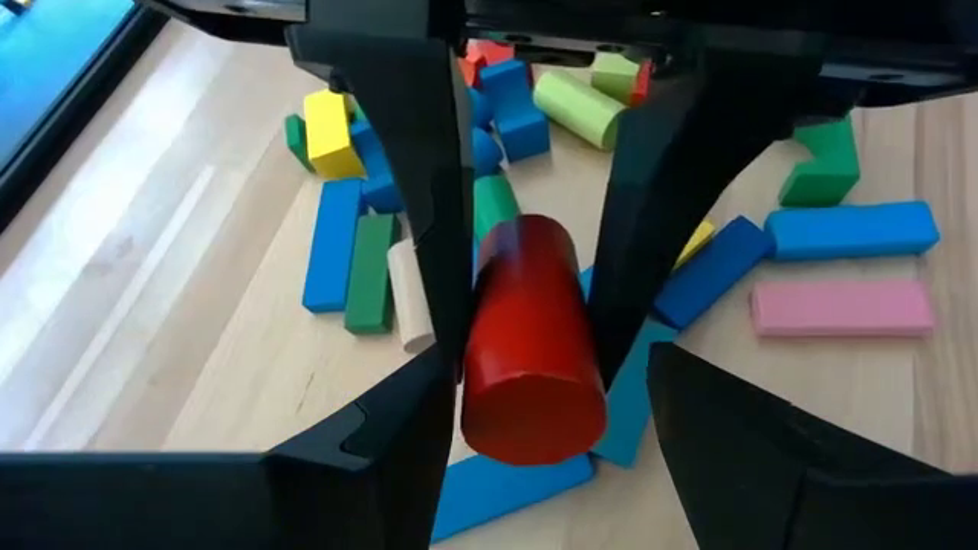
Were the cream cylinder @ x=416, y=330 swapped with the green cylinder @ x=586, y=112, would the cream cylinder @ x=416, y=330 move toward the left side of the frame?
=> no
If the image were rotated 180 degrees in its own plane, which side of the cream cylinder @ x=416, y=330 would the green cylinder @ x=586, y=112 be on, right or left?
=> left
